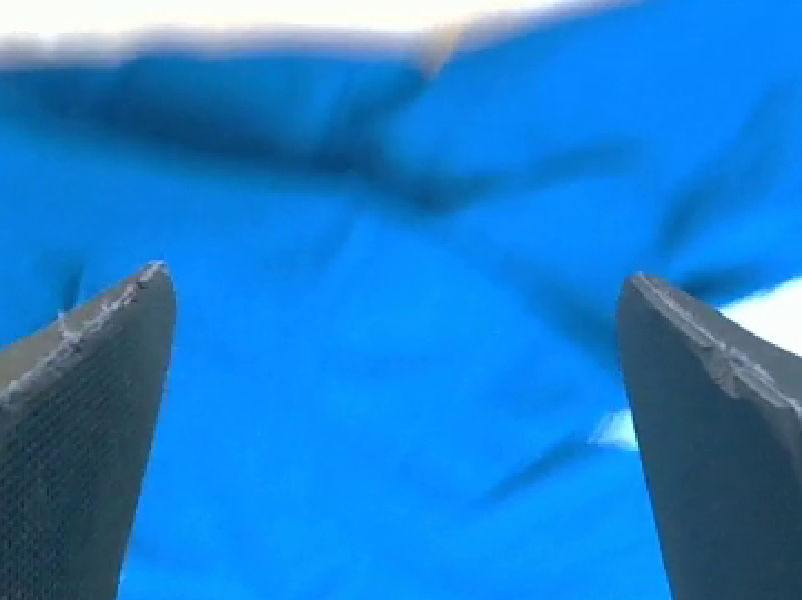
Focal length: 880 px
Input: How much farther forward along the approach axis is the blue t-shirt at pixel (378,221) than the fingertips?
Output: 10 cm
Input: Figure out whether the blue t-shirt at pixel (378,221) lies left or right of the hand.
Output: Left
